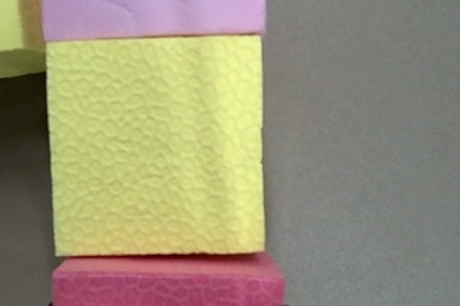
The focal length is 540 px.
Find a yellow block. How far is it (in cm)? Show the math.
Pixel: (154, 118)
Opposite edges: (154, 40), (156, 254)
Size in pixels = sqrt((156 - 154)^2 + (254 - 40)^2) = 214 px
Physical size ≈ 5.8 cm
Distance = focal length * physical size / size in pixels = 540 * 5.8 / 214 = 14.6 cm
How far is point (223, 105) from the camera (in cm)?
14.6
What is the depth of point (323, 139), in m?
0.206
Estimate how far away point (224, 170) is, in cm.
14.6
